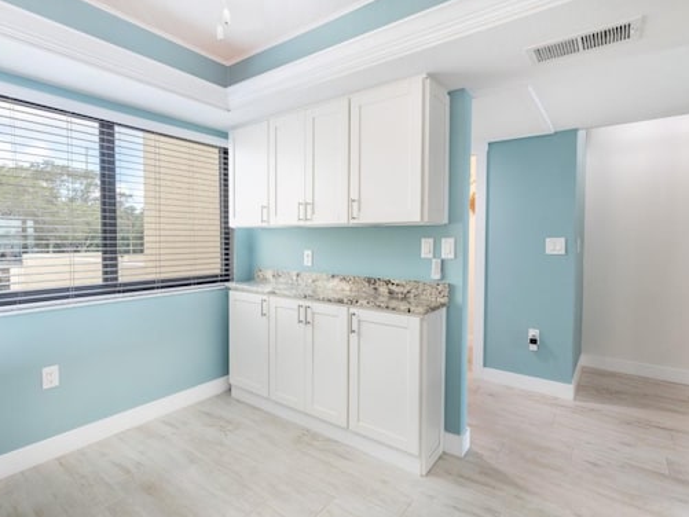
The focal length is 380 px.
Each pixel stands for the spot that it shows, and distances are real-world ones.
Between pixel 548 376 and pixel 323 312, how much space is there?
2213 millimetres

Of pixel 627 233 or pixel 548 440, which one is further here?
pixel 627 233

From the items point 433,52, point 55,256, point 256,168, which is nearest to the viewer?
point 433,52

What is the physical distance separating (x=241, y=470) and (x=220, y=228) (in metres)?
1.97

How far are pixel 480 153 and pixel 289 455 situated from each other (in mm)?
3070

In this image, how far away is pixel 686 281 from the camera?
12.0 ft

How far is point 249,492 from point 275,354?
0.97 meters

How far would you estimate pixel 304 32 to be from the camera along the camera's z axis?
230 cm

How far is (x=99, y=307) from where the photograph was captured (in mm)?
2498

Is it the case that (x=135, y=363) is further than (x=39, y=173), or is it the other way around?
(x=135, y=363)

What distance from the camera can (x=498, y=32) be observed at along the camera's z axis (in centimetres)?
172

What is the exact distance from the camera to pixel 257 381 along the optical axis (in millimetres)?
2963

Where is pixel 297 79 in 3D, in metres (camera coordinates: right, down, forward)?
(-0.29, -1.10, 2.31)

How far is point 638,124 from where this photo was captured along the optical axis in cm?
379

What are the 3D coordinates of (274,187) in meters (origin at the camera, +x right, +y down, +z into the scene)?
(-0.54, -0.54, 2.87)

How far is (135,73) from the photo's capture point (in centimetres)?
220

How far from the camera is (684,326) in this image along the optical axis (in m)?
3.69

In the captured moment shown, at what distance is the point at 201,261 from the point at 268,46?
5.78ft

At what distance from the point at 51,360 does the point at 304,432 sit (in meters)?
1.68

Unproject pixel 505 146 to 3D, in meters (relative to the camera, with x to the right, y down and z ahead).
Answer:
(1.49, -1.04, 3.58)

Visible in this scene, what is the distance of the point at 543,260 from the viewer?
3419 mm

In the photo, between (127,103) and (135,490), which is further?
(127,103)

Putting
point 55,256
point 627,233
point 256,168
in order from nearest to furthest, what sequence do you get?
point 55,256
point 256,168
point 627,233
